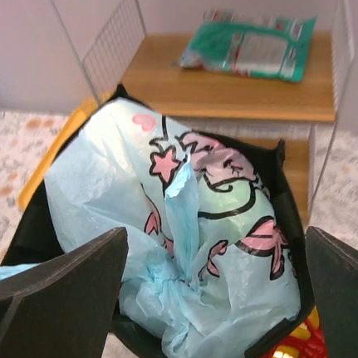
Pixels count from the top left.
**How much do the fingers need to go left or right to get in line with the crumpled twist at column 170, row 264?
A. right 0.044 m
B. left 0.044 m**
B. left 0.044 m

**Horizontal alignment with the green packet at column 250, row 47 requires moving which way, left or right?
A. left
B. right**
B. right

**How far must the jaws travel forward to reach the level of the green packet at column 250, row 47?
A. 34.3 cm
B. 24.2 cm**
A. 34.3 cm

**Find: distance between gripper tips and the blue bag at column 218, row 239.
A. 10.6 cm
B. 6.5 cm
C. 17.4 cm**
A. 10.6 cm

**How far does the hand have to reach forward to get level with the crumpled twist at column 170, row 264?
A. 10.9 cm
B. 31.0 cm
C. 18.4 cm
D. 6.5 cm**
D. 6.5 cm

